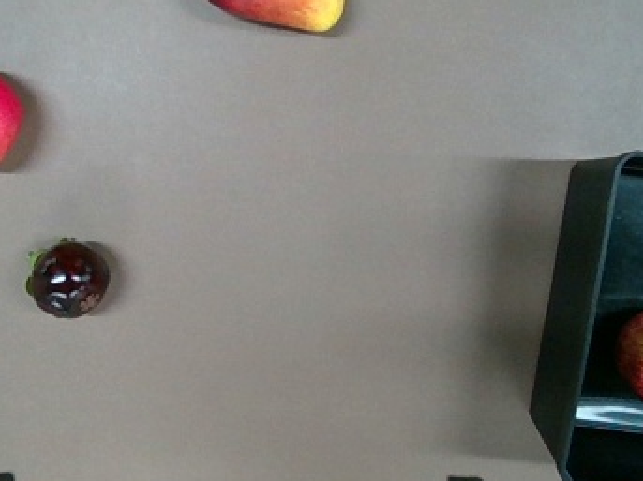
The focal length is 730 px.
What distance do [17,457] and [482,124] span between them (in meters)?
0.483

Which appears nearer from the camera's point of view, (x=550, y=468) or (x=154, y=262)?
(x=154, y=262)

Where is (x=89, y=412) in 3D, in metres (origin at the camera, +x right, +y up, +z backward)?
(-0.199, -0.148, -0.610)

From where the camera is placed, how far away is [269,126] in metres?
0.579

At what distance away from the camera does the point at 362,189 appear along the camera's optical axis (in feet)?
1.937

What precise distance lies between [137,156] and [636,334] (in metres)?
0.413

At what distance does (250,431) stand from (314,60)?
313mm

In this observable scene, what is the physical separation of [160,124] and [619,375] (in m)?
0.432

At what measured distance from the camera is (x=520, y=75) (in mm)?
582

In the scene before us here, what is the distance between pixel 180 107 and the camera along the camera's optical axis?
57.4 cm

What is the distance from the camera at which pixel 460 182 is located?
0.593m

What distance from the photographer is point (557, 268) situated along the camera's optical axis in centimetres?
59.3

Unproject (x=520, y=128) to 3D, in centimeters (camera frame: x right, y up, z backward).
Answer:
(15.7, 9.0, -58.8)

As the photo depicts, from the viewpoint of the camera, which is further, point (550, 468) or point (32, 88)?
point (550, 468)

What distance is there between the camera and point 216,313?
0.601 meters

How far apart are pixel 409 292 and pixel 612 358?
7.03 inches

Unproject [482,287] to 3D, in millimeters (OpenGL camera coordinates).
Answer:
(132, -38, -606)

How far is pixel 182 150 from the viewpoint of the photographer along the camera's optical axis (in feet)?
1.901

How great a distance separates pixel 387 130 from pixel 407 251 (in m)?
0.100

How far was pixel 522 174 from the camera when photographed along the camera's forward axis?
594mm
